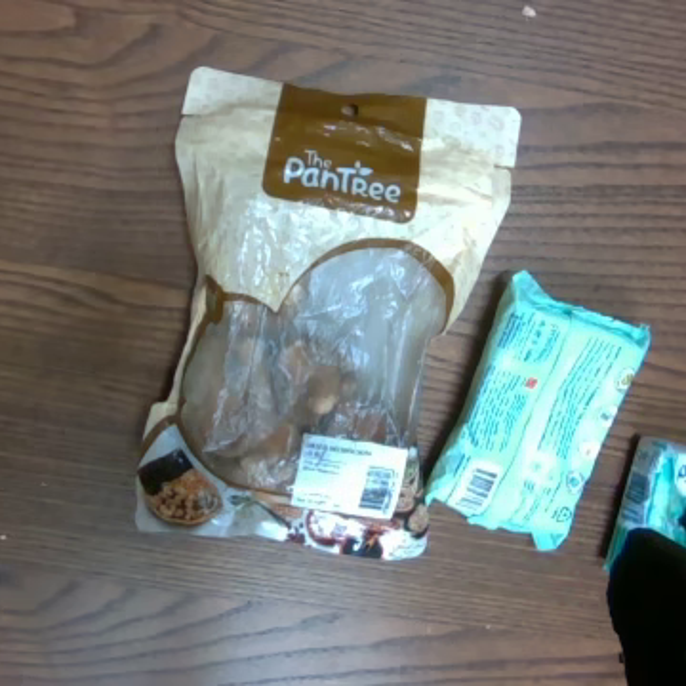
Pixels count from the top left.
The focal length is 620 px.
The range from the camera to the beige Pantree snack pouch located at [347, 187] is 280mm.
Aiming the end effector at the beige Pantree snack pouch located at [347, 187] requires, in the camera image, a move up.
Measured left/right from the fingertips, the beige Pantree snack pouch located at [347, 187] sits 30mm right.
The forward offset of the teal packet located at [564, 353] from the gripper's fingertips along the approach axis is 190mm.
